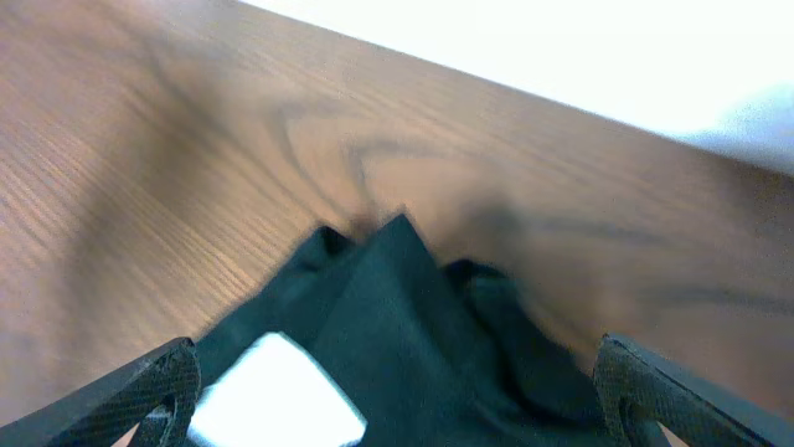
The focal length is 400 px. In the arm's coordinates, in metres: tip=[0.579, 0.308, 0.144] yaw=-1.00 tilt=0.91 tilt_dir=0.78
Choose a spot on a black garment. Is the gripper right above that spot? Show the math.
Black garment: pixel (423, 383)
Spot straight below the gripper: (448, 390)
Offset right in the image ≈ -0.009 m
Offset up in the image ≈ 0.002 m
Image right, in the arm's axes = (cos(yaw), sin(yaw)) = (cos(-1.00), sin(-1.00)) = (0.540, -0.841)
Image up, in the arm's axes = (-sin(yaw), cos(yaw)) = (0.841, 0.540)
Move = offset right × image right + offset up × image up = -0.009 × (0.540, -0.841) + 0.002 × (0.841, 0.540) = (-0.003, 0.009) m
Target = tip + move = (0.579, 0.308) + (-0.003, 0.009) = (0.576, 0.317) m
Distance to move = √((-0.003)² + 0.009²) = 0.009 m
Lined up (within 0.02 m)? 0.009 < 0.02, so yes
